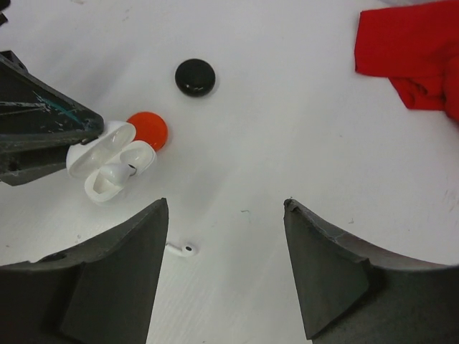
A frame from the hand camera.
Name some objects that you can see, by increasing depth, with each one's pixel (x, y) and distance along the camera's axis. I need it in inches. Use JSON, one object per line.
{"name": "white earbud", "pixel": [188, 250], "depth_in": 11.2}
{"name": "orange round disc", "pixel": [150, 128], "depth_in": 12.1}
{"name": "black round disc", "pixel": [195, 77], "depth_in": 13.1}
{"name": "red cloth", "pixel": [417, 47], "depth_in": 14.8}

